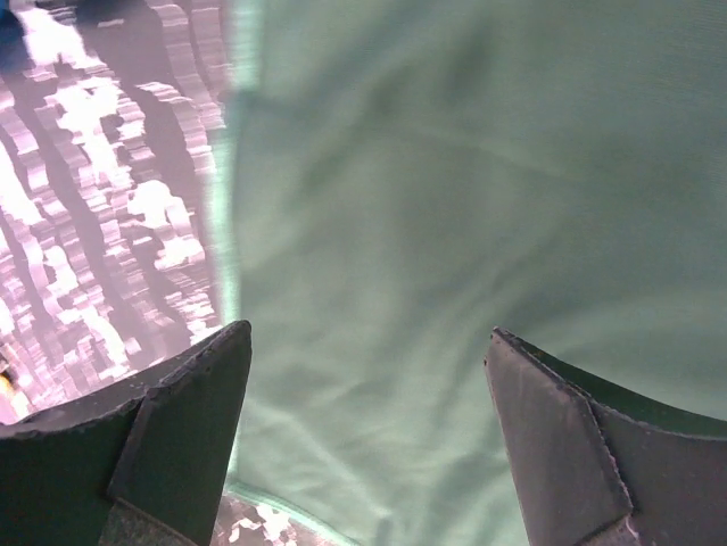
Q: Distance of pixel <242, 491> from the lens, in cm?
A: around 30.0 cm
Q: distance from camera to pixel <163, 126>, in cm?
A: around 19.4 cm
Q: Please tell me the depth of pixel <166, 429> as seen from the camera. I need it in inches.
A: around 3.5 in
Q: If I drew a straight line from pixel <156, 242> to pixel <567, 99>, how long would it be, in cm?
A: around 19.9 cm
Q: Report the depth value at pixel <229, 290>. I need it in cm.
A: around 21.8 cm
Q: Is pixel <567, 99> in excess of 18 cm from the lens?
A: no
